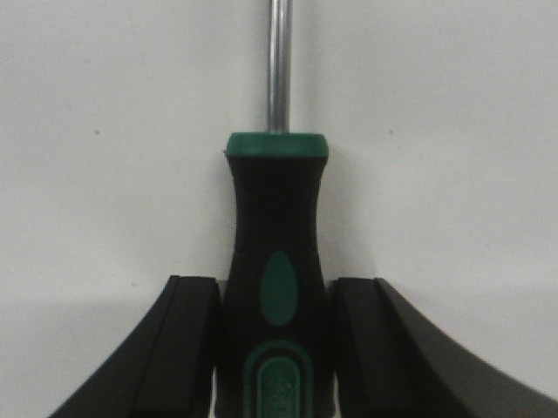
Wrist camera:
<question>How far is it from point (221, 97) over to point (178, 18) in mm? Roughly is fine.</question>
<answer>Roughly 22 mm.</answer>
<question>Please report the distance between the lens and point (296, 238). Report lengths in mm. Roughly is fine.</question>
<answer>That's 99 mm.</answer>
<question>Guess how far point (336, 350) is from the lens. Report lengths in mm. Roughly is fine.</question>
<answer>The depth is 97 mm.</answer>
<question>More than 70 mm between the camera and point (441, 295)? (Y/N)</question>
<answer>Y</answer>
